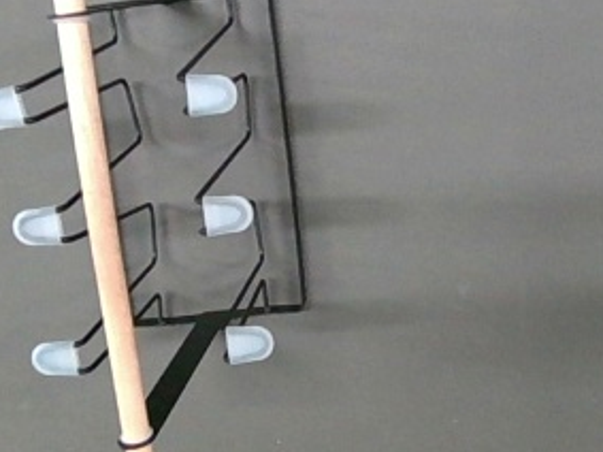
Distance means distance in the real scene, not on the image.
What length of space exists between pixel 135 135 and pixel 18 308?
0.160m

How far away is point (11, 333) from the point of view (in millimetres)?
638

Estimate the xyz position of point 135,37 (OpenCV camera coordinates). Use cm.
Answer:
(-11.0, -12.7, 56.5)

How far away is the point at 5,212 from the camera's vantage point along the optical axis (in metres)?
0.612

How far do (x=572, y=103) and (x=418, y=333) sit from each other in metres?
0.196

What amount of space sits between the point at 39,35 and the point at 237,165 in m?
0.157

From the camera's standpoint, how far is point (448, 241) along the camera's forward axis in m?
0.575

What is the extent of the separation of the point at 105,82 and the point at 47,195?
3.64 inches

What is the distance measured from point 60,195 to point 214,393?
0.596 ft

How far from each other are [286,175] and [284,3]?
0.382 ft

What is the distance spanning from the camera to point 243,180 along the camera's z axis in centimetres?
58.2

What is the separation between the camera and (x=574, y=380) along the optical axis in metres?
0.590

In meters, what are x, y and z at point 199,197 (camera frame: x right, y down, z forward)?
(-0.070, -0.020, 0.587)

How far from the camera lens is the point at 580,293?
57.2 centimetres

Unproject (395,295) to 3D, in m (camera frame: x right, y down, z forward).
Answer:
(0.068, 0.049, 0.591)

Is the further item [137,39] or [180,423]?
[180,423]

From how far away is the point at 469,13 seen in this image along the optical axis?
53.0cm

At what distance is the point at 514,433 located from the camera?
608 mm

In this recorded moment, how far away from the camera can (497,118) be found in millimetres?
546
